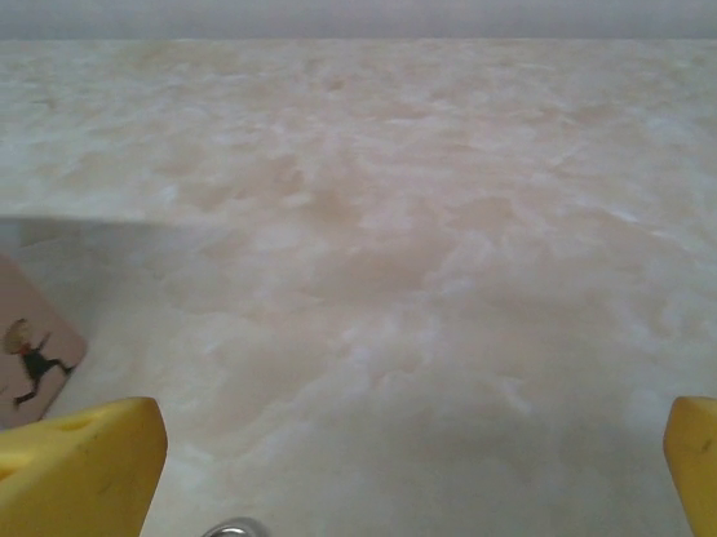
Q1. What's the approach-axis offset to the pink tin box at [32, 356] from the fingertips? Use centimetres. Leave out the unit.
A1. 8

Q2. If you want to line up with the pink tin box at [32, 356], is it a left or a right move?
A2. left

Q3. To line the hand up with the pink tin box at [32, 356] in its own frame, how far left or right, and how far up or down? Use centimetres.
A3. left: 15 / down: 5

